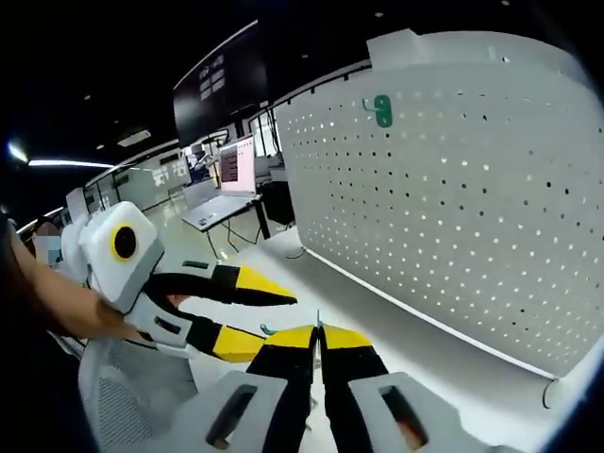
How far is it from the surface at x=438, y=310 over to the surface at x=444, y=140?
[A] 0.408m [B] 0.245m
[B]

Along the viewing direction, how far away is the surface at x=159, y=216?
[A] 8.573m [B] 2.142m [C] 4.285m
[C]

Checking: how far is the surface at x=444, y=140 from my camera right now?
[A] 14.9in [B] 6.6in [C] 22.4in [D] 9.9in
[B]

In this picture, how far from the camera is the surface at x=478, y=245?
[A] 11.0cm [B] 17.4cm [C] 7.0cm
[B]

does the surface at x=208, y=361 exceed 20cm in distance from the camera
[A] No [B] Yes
[B]

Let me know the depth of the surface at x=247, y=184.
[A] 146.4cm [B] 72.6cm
[B]

